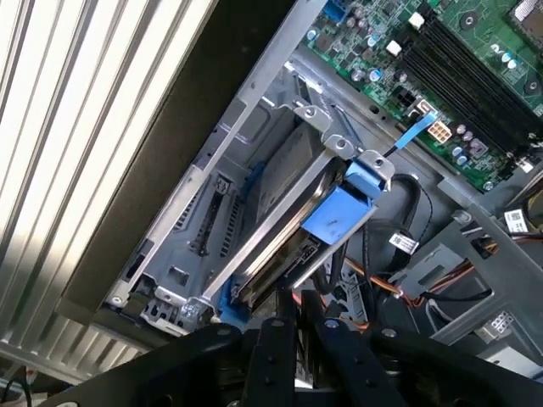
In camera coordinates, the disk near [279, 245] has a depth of 17.4 centimetres.
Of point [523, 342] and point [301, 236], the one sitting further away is point [523, 342].
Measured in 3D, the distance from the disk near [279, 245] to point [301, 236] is 1.3 centimetres.
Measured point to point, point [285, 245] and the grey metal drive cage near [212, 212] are 10.5 centimetres apart.
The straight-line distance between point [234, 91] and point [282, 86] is 6.4 centimetres.
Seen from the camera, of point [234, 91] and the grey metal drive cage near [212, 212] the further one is the grey metal drive cage near [212, 212].
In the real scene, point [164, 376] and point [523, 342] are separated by 23.6 centimetres, point to point.
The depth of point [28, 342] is 46.0 centimetres.
